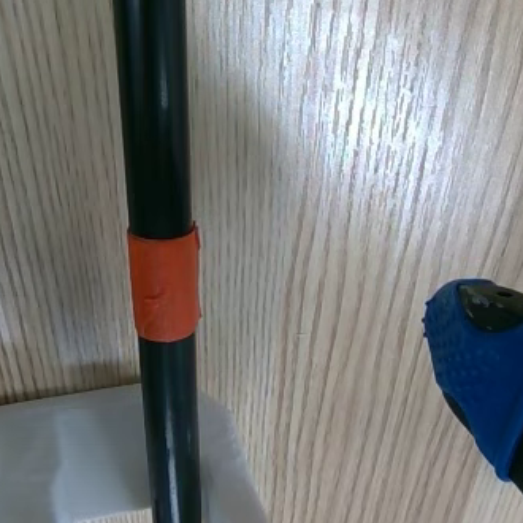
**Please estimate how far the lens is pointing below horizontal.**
54 deg

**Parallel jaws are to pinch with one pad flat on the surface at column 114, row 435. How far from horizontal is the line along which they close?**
33 deg

